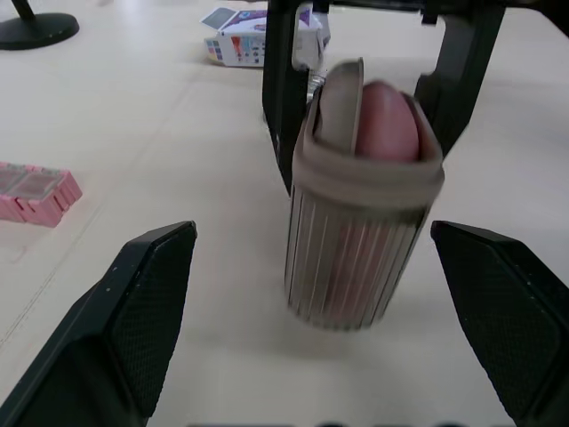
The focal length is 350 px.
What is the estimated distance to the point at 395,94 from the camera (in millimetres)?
94

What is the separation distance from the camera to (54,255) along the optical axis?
0.191 meters

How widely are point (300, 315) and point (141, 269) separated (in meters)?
0.077

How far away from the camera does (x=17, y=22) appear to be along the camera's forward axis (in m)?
0.428

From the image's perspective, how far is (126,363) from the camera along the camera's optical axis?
0.060 meters

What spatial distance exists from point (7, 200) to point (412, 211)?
0.218 meters

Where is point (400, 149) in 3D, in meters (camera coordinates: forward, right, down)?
(0.093, 0.030, -0.017)

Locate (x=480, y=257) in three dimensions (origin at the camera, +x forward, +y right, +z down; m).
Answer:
(0.079, 0.044, 0.010)

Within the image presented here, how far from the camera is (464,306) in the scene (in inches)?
3.39

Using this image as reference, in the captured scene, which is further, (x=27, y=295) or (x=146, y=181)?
(x=146, y=181)

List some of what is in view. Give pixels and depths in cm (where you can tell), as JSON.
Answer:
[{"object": "grey ribbed soap case", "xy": [360, 223], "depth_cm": 9.6}, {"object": "soap pack", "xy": [258, 41]}]

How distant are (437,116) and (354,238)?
5.6 centimetres

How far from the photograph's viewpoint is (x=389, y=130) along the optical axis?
0.093 m

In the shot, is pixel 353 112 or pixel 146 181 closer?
pixel 353 112

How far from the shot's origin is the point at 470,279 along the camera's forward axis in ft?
0.272

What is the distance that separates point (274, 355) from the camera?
0.476ft

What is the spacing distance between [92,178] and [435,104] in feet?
0.714

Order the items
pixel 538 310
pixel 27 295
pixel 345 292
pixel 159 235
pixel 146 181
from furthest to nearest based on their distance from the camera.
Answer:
pixel 146 181 → pixel 27 295 → pixel 345 292 → pixel 159 235 → pixel 538 310
